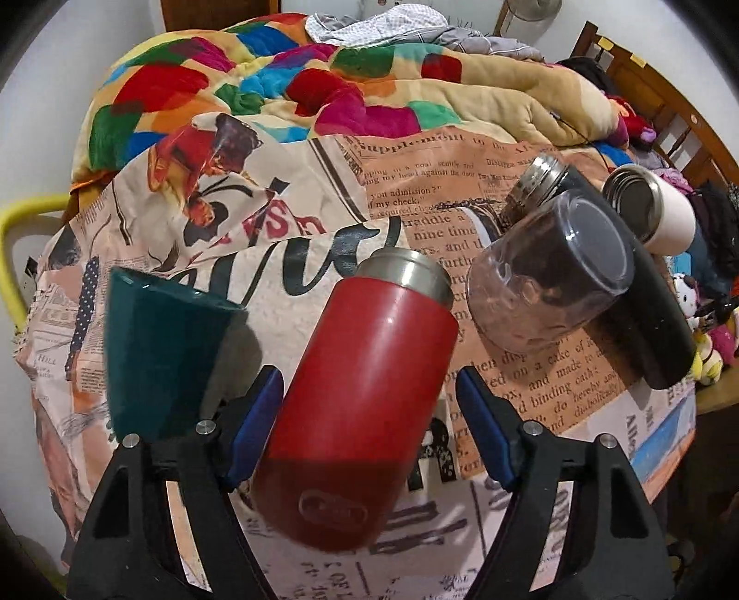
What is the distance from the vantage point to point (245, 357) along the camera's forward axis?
0.146 metres

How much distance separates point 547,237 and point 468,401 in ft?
0.242

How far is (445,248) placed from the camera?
6.88 inches

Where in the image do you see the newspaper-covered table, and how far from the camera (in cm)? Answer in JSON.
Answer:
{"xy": [296, 221], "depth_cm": 25.1}

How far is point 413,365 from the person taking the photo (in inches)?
3.53

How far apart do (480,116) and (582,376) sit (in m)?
0.448

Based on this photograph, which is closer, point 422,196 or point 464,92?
point 422,196

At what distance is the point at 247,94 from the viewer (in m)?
0.383

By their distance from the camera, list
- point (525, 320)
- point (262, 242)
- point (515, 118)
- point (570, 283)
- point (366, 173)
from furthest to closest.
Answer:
point (515, 118)
point (366, 173)
point (262, 242)
point (525, 320)
point (570, 283)

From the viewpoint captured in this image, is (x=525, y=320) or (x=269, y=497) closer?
(x=269, y=497)

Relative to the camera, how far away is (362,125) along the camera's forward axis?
0.331 m

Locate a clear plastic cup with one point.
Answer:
[549, 277]

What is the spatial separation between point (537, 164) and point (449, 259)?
0.089 metres

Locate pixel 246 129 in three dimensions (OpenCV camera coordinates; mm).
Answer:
(-135, -182, 247)

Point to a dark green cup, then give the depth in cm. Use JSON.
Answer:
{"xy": [156, 355], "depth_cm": 8.1}

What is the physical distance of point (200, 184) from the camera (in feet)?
0.779

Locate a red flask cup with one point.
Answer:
(360, 396)

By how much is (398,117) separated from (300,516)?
0.453m

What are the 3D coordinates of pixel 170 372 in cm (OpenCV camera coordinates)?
(-7.6, 2.8, 8.6)

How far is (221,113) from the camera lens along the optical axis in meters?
0.234

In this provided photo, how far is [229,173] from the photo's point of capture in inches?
9.26
